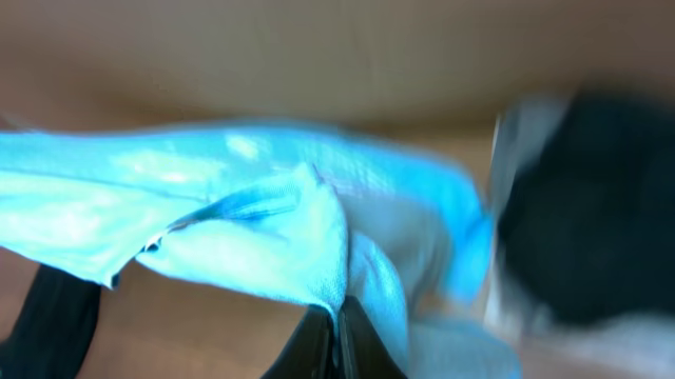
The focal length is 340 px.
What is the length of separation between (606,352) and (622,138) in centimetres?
22.2

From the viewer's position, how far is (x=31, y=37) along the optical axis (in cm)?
44.6

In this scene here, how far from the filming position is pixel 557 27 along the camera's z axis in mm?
330

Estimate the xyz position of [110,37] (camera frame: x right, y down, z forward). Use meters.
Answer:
(-0.283, -0.190, 0.427)

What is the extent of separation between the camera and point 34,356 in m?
0.624

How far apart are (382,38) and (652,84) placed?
0.305 metres

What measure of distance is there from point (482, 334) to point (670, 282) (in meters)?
0.191

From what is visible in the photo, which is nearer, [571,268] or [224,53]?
[571,268]

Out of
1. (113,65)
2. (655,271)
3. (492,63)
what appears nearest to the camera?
(655,271)

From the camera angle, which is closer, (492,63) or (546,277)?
(546,277)

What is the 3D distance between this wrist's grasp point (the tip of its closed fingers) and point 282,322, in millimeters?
447

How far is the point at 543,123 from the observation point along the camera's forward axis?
368 millimetres

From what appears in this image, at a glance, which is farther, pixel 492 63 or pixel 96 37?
pixel 96 37

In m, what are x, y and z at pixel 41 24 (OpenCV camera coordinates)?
(-0.363, -0.203, 0.421)

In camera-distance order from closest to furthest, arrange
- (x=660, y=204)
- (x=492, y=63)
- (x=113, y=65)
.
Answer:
1. (x=660, y=204)
2. (x=492, y=63)
3. (x=113, y=65)

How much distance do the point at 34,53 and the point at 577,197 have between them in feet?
2.291

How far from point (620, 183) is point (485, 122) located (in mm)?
202

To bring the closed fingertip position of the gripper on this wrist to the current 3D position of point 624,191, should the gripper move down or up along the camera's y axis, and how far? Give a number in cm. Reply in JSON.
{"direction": "up", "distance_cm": 3.2}

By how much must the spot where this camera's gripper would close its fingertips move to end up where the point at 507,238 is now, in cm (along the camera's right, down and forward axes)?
(16.6, 1.4, 23.1)

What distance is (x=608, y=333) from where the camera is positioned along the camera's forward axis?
32.5 centimetres

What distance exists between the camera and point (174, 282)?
23.65 inches

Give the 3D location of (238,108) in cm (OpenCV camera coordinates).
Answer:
(-15.5, -12.8, 55.4)

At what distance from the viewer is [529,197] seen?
321 mm

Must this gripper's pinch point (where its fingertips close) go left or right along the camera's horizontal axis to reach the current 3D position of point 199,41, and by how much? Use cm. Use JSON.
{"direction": "left", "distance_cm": 16.4}

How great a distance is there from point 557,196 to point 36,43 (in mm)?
657

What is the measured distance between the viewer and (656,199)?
1.012 ft

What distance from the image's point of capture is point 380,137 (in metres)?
0.573
